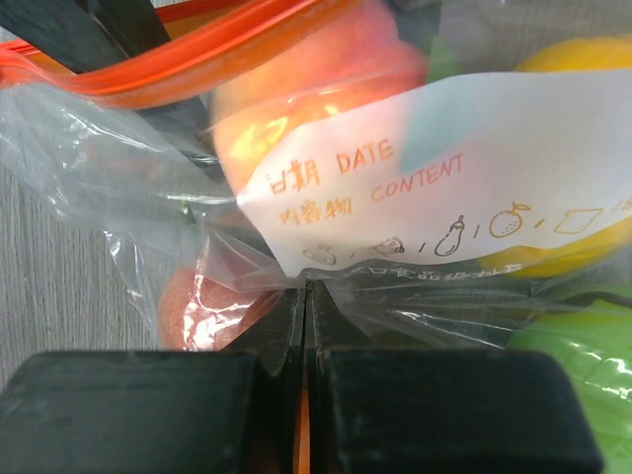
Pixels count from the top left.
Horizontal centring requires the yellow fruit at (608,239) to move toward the left.
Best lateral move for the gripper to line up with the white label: right.
